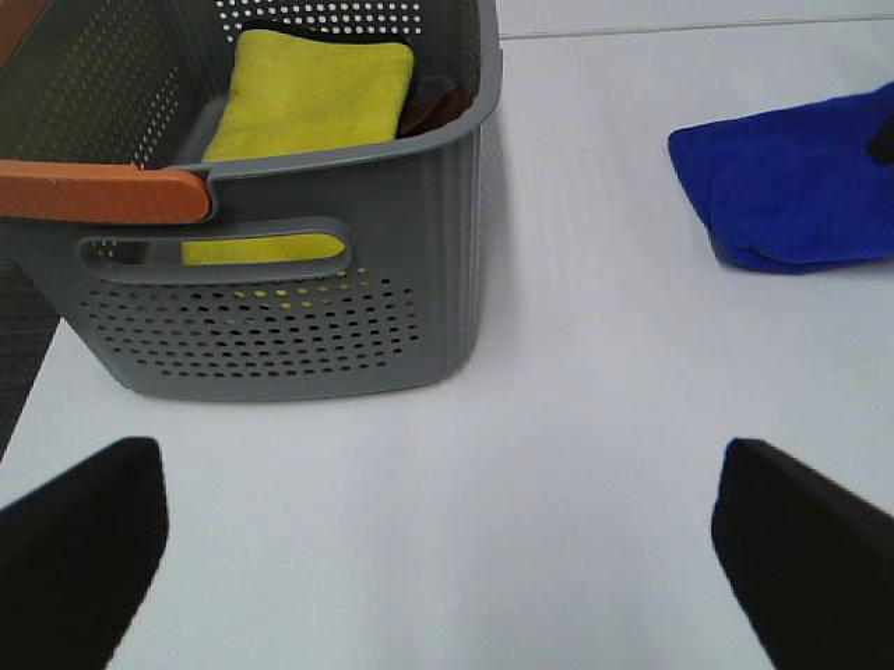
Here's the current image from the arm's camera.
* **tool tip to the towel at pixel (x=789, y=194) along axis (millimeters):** 360
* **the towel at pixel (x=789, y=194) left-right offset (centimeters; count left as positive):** -23.8
